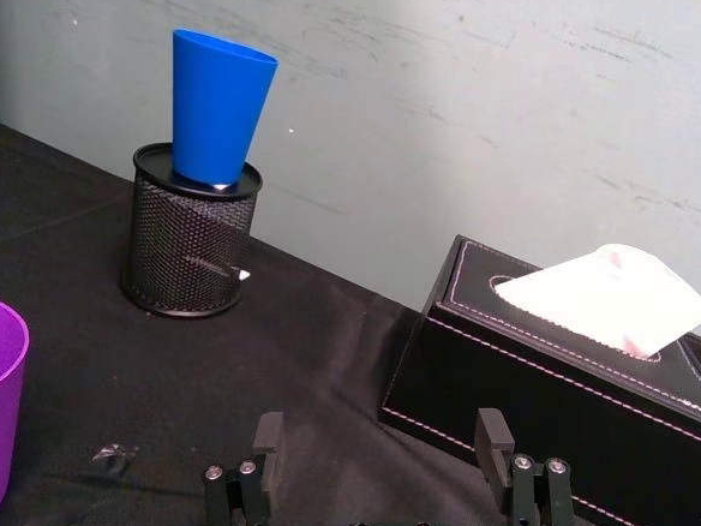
> Which is at a greater distance from the camera, the spot at [312, 504] or the spot at [355, 394]?
Looks like the spot at [355, 394].
> What's the range from the camera to the spot at [132, 4], in cm?
70.8 centimeters.
> Identify whichever of the spot at [178, 35] and the spot at [384, 103] lies farther from the camera.
Probably the spot at [384, 103].
> Which object, the spot at [178, 306] or the spot at [541, 225], has more distance to the camera?
The spot at [541, 225] is the farther one.
